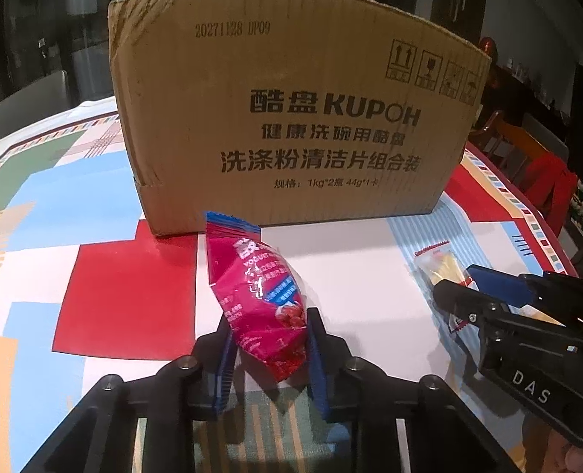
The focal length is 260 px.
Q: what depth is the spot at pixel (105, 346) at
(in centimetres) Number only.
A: 11.0
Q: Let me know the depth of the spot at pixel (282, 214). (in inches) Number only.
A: 7.0
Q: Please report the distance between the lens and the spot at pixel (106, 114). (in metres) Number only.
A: 0.359
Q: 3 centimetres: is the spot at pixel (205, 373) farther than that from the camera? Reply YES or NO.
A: YES.
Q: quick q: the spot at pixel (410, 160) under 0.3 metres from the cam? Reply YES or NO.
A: YES.
